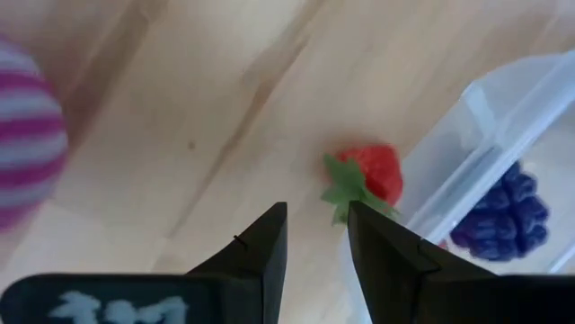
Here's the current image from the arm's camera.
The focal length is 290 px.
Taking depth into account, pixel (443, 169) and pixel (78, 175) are 7 inches apart.
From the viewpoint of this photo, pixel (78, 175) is 4 inches away.
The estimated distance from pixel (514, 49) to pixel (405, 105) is 3 inches.
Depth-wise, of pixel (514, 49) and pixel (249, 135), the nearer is pixel (249, 135).
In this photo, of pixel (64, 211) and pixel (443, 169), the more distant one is pixel (443, 169).
